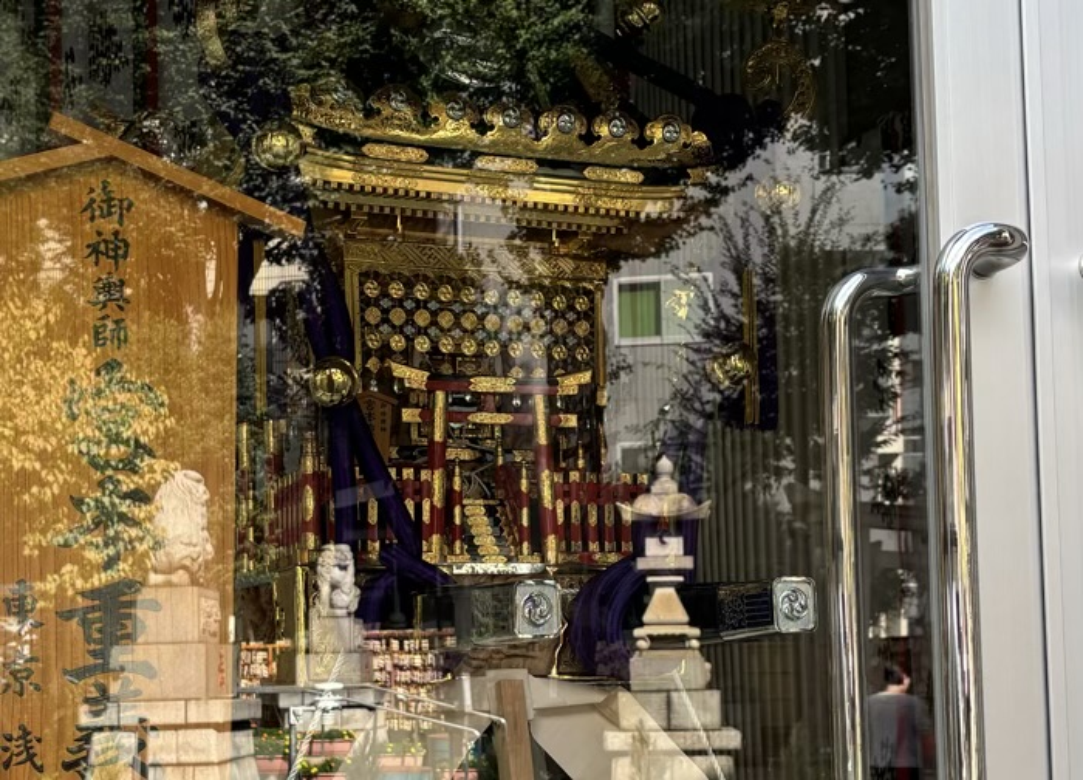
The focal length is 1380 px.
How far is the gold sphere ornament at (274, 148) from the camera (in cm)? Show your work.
Edge pixels: (251, 146), (305, 146)
Real span ~ 7.0 cm
Span in pixels = 305 - 251 = 54 px
Distance from the camera = focal length * real span / span in pixels = 1380 * 7.0 / 54 = 178.9 cm
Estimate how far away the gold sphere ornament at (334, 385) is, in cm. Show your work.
Edge pixels: (308, 383), (360, 383)
Real span ~ 6.9 cm
Span in pixels = 360 - 308 = 52 px
Distance from the camera = focal length * real span / span in pixels = 1380 * 6.9 / 52 = 183.1 cm
